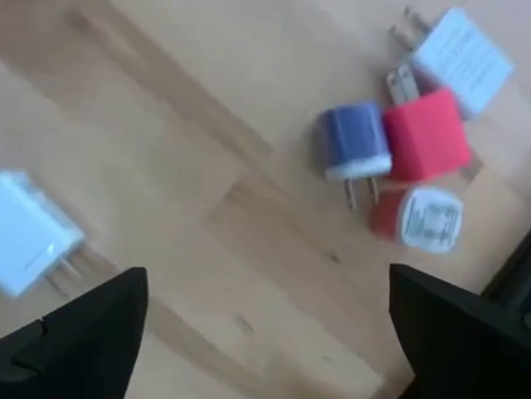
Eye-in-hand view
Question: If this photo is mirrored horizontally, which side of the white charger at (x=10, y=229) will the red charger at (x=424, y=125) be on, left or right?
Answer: Left.

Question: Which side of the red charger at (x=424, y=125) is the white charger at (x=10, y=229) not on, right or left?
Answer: Right.

